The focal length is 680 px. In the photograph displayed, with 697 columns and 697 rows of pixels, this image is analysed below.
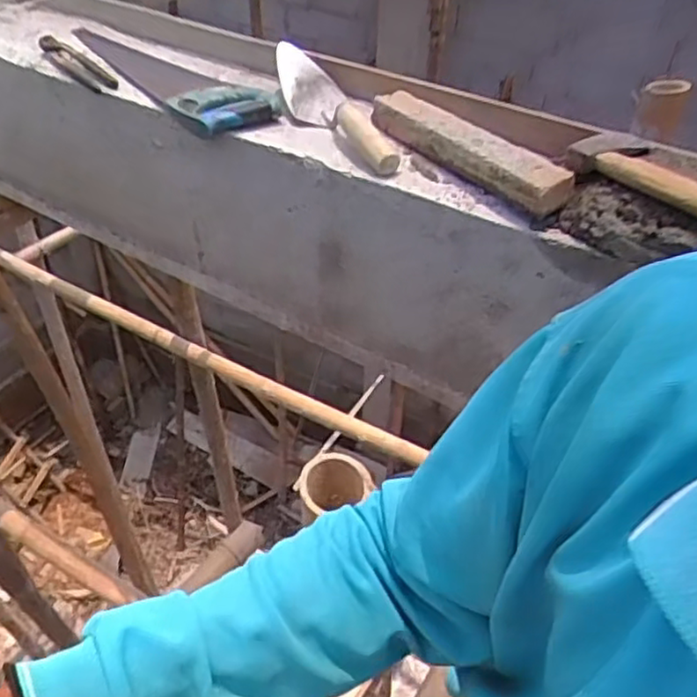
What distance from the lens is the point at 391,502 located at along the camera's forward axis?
1.449 feet

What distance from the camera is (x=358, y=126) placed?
90.8 cm

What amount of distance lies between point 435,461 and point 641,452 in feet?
0.50

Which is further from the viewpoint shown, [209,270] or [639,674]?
[209,270]

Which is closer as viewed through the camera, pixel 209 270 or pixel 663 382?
pixel 663 382

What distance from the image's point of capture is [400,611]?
0.43 meters

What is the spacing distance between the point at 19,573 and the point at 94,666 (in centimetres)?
201.9

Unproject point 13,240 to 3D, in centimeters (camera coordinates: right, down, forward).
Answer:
(-129.3, -41.6, 264.3)

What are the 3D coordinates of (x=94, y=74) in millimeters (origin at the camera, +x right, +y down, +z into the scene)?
(-387, -418, 1043)

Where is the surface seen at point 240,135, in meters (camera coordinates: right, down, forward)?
(-0.146, -0.288, 0.927)

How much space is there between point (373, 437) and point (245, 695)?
5.353ft

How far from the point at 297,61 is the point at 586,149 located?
43.9 centimetres

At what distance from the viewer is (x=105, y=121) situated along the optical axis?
1.06m

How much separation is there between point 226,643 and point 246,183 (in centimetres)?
72.3

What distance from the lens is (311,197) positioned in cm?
93.4

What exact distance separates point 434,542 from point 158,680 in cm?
16.7

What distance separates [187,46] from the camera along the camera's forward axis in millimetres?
1108

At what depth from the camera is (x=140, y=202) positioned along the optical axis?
114.4 cm

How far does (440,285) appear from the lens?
945 millimetres

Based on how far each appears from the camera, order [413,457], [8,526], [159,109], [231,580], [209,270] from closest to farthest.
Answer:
[231,580], [159,109], [209,270], [8,526], [413,457]

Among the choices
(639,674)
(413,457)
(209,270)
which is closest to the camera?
(639,674)

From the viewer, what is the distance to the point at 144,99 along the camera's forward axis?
1.01m

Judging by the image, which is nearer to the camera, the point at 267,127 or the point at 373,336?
the point at 267,127
